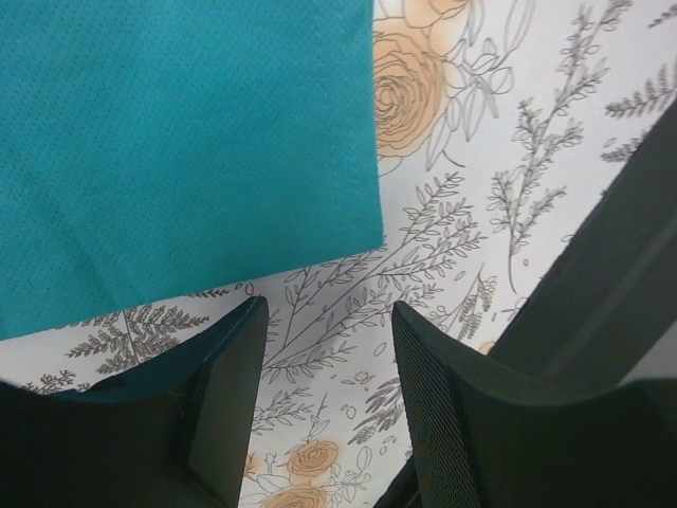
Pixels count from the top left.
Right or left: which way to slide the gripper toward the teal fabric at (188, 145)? left
